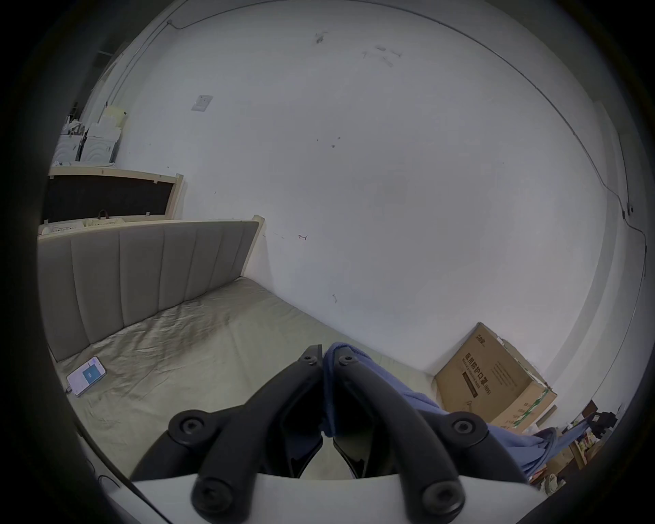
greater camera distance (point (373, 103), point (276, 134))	point (276, 134)
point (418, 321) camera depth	40.9 inches
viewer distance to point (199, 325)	24.6 inches
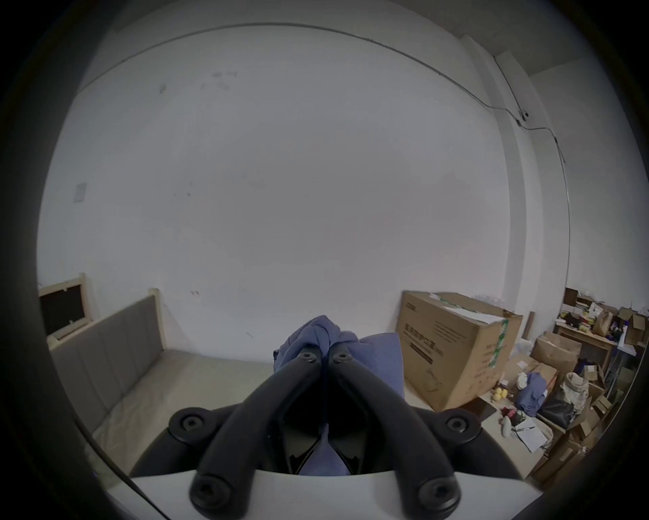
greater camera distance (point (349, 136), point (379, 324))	point (379, 324)
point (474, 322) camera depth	24.2 inches
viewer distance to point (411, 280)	44.9 inches
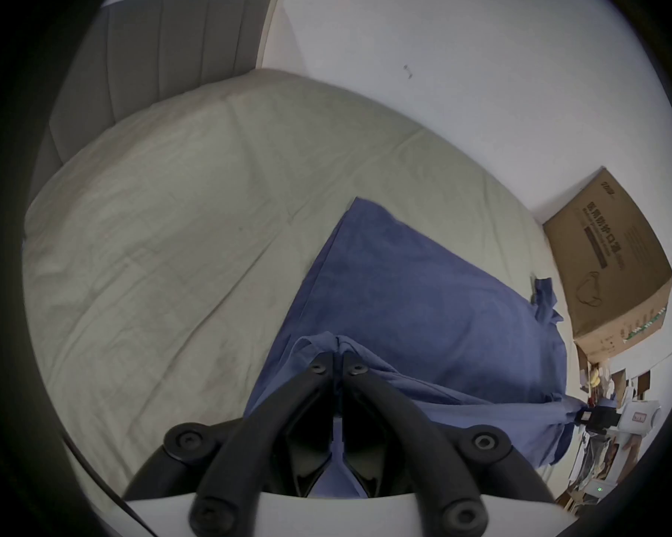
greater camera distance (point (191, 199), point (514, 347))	point (514, 347)
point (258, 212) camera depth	8.8 inches
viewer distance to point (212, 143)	10.2 inches
